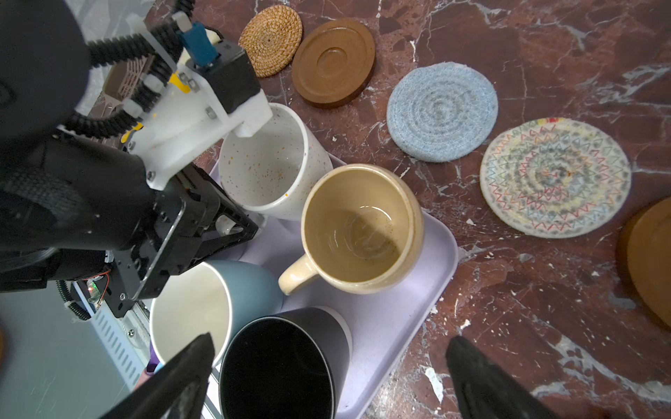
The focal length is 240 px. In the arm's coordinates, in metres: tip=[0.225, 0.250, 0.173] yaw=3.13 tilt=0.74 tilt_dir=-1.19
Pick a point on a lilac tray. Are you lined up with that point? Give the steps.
Lilac tray: at (385, 316)
Where the gripper would land if lowered straight down: (375, 294)
Offset right in the image ≈ 0.009 m
Offset up in the image ≈ -0.020 m
Image right, in the arm's axes = (cos(yaw), sin(yaw)) = (cos(3.13), sin(3.13)) = (-1.000, 0.012)
Image up, in the arm's axes = (-sin(yaw), cos(yaw)) = (-0.012, -1.000)
Move = offset right × image right + offset up × image up = 0.009 × (-1.000, 0.012) + (-0.020) × (-0.012, -1.000) = (-0.009, 0.020) m
Target = tip + move = (0.225, 0.250) + (-0.009, 0.020) = (0.216, 0.270) m
Length of the move = √((-0.009)² + 0.020²) = 0.022 m
Lined up (within 0.02 m)? 0.022 ≥ 0.02, so no
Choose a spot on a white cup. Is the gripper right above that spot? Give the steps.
White cup: at (255, 162)
Where the gripper would land if lowered straight down: (375, 294)
Offset right in the image ≈ -0.112 m
Offset up in the image ≈ 0.129 m
Image right, in the arm's axes = (cos(yaw), sin(yaw)) = (cos(3.13), sin(3.13)) = (-1.000, 0.012)
Image up, in the arm's axes = (-sin(yaw), cos(yaw)) = (-0.012, -1.000)
Move = offset right × image right + offset up × image up = -0.112 × (-1.000, 0.012) + 0.129 × (-0.012, -1.000) = (0.110, -0.130) m
Target = tip + move = (0.225, 0.250) + (0.110, -0.130) = (0.335, 0.120) m
Length of the move = √(0.110² + (-0.130)²) = 0.170 m
Lined up (within 0.02 m)? 0.170 ≥ 0.02, so no
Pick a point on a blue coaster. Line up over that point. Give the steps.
Blue coaster: at (444, 102)
Where the gripper would land if lowered straight down: (375, 294)
Offset right in the image ≈ 0.082 m
Offset up in the image ≈ 0.186 m
Image right, in the arm's axes = (cos(yaw), sin(yaw)) = (cos(3.13), sin(3.13)) = (-1.000, 0.012)
Image up, in the arm's axes = (-sin(yaw), cos(yaw)) = (-0.012, -1.000)
Move = offset right × image right + offset up × image up = 0.082 × (-1.000, 0.012) + 0.186 × (-0.012, -1.000) = (-0.084, -0.185) m
Target = tip + move = (0.225, 0.250) + (-0.084, -0.185) = (0.141, 0.065) m
Length of the move = √((-0.084)² + (-0.185)²) = 0.203 m
Lined up before moving (within 0.02 m)? 0.203 ≥ 0.02, so no
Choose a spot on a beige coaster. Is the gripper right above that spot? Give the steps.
Beige coaster: at (271, 35)
Where the gripper would land if lowered straight down: (375, 294)
Offset right in the image ≈ -0.133 m
Offset up in the image ≈ 0.334 m
Image right, in the arm's axes = (cos(yaw), sin(yaw)) = (cos(3.13), sin(3.13)) = (-1.000, 0.012)
Image up, in the arm's axes = (-sin(yaw), cos(yaw)) = (-0.012, -1.000)
Move = offset right × image right + offset up × image up = -0.133 × (-1.000, 0.012) + 0.334 × (-0.012, -1.000) = (0.129, -0.336) m
Target = tip + move = (0.225, 0.250) + (0.129, -0.336) = (0.354, -0.086) m
Length of the move = √(0.129² + (-0.336)²) = 0.360 m
Lined up (within 0.02 m)? 0.360 ≥ 0.02, so no
